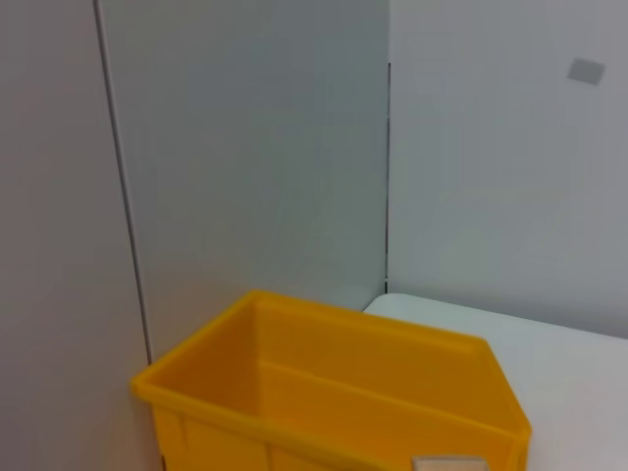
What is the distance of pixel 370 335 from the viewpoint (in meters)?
0.429

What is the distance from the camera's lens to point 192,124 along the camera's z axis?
39.1 centimetres

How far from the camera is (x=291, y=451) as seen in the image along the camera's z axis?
1.068 ft

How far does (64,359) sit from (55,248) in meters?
0.062

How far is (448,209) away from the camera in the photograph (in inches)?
27.23

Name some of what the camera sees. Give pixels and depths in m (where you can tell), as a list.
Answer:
- tan eraser [450, 463]
- yellow trash can [334, 393]: 0.459 m

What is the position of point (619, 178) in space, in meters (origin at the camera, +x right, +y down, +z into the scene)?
(0.312, -0.060, 0.603)

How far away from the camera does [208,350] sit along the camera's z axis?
42.1 centimetres

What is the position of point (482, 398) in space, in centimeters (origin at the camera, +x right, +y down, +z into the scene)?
(11.7, 10.8, 40.4)

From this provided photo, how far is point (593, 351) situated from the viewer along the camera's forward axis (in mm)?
597

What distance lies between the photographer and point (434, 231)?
0.709 meters

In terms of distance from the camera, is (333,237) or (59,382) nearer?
(59,382)

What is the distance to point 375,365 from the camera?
0.435 metres

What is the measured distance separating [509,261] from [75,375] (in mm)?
502

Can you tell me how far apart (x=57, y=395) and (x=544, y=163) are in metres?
0.515

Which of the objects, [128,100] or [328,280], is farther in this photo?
[328,280]

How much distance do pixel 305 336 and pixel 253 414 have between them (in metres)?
0.084

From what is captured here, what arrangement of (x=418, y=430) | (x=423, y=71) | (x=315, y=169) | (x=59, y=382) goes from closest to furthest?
(x=59, y=382)
(x=418, y=430)
(x=315, y=169)
(x=423, y=71)
